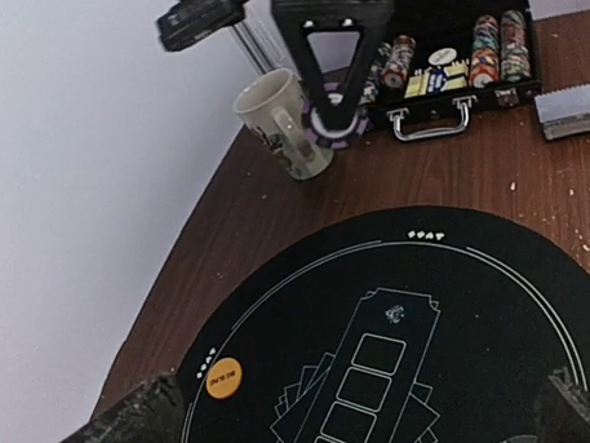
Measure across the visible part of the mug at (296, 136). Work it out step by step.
Actual size: about 16.0 cm
Edge pixels: (254, 80), (322, 171)
Apparent size = sqrt((322 - 254)^2 + (171 - 80)^2) = 114 px
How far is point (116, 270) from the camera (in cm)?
57.2
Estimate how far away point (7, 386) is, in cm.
38.9
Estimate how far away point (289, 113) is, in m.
0.54
